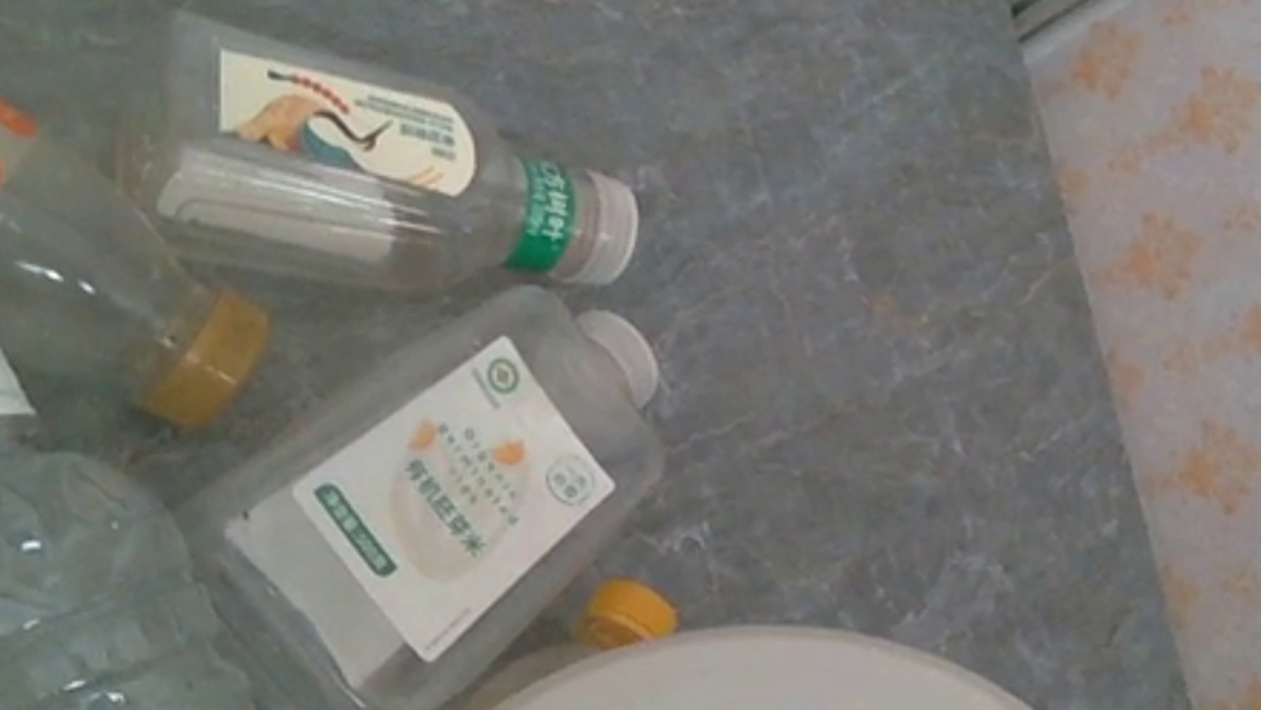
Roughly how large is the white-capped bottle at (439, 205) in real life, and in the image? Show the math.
Real span ≈ 16.2 cm
Endpoints: (126, 117), (627, 258)
Span in pixels = √((627 − 126)² + (258 − 117)²) = 520 px
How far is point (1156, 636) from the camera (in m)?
0.652
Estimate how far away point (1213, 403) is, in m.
0.694
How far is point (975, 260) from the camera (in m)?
0.639
